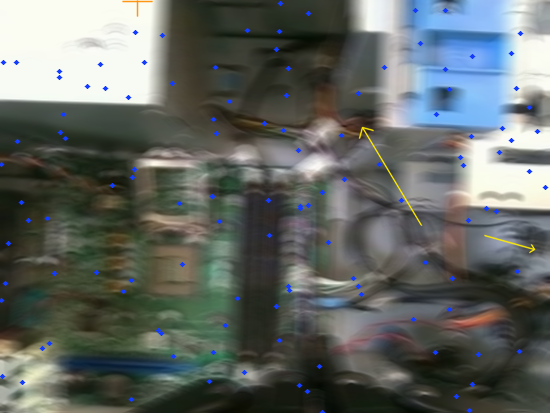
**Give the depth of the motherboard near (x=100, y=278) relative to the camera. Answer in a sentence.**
The motherboard near (x=100, y=278) sits 33.8 centimeters from the camera.

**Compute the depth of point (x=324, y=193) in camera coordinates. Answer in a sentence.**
The camera is separated from point (x=324, y=193) by 34.3 centimeters.

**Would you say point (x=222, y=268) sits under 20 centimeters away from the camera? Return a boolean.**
False

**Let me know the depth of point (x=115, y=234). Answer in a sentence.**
Seen from the camera, point (x=115, y=234) lies at a depth of 33.2 centimeters.

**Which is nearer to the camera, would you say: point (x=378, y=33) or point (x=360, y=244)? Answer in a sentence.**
Of point (x=378, y=33) and point (x=360, y=244), the shallower in depth is point (x=378, y=33).

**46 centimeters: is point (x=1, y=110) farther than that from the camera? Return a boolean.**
False

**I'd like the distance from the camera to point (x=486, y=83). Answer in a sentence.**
The image puts point (x=486, y=83) at a depth of 18.3 centimeters.

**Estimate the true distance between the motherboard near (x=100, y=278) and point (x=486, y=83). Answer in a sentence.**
The distance from the motherboard near (x=100, y=278) to point (x=486, y=83) is 30.1 centimeters.

